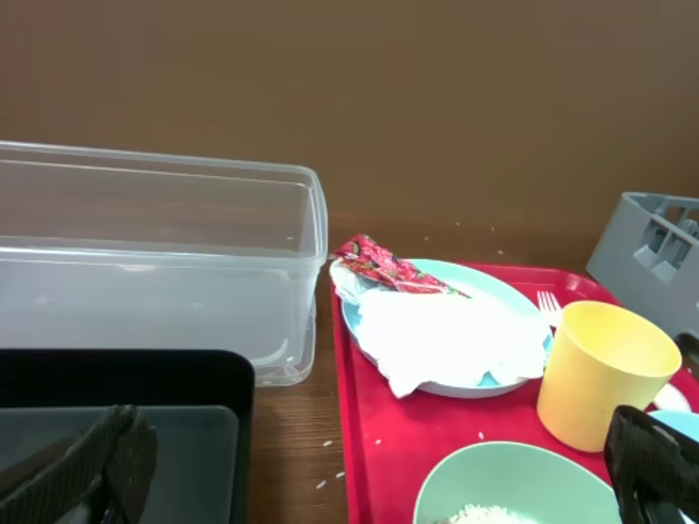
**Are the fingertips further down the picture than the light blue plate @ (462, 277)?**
Yes.

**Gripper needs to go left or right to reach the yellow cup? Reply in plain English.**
Going by the photo, right.

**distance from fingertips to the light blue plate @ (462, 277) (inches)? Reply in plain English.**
About 15.6 inches.

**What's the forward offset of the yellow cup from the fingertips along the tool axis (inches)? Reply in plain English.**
That'd be 5.9 inches.

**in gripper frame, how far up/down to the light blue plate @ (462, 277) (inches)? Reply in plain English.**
Move the gripper 6.0 inches down.

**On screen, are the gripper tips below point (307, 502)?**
No.

